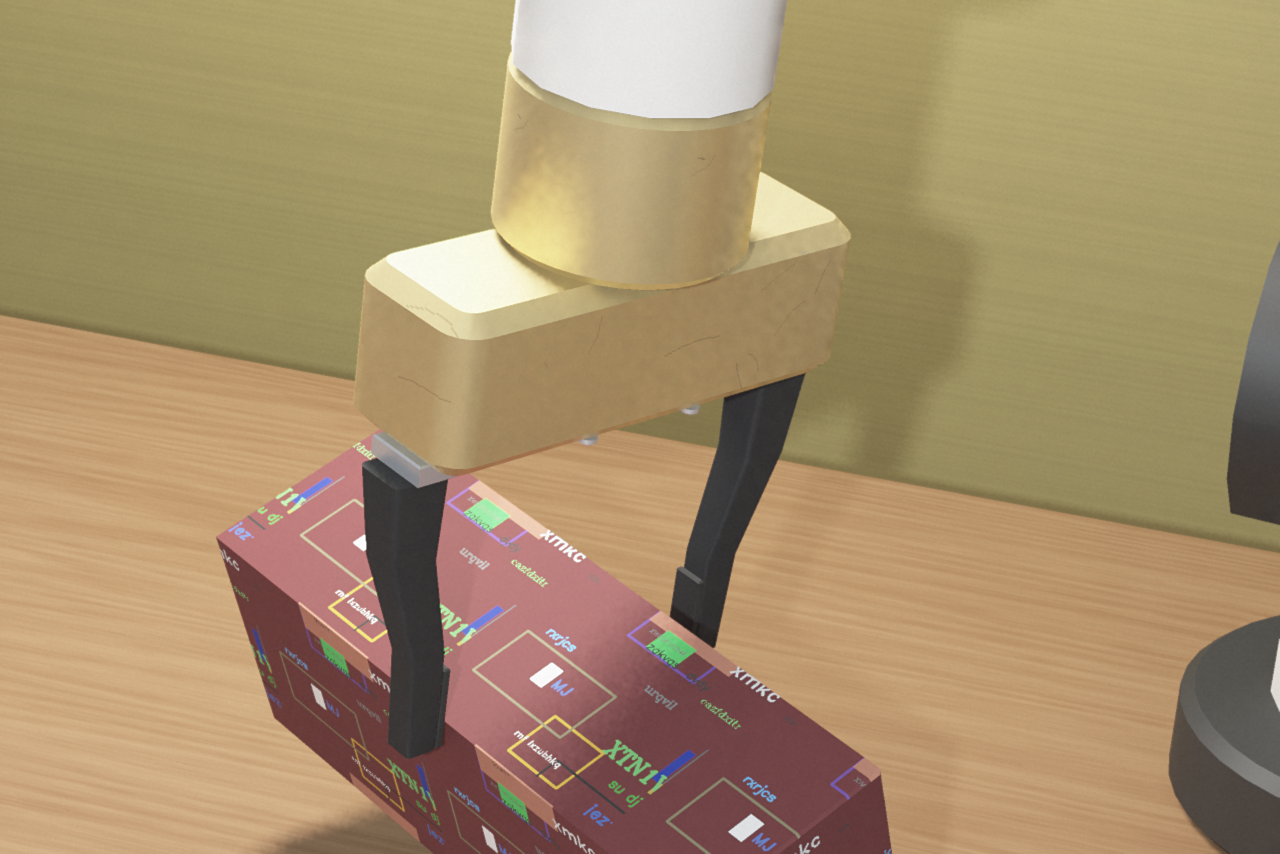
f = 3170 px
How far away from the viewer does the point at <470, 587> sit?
85.2 centimetres

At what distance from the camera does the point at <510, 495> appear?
115.5 centimetres

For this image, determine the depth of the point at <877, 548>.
113.5 centimetres

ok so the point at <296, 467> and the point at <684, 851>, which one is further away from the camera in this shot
the point at <296, 467>

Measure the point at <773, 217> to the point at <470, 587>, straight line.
13.3 centimetres

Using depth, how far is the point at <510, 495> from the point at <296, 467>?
8.0 centimetres

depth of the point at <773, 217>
80.7 centimetres

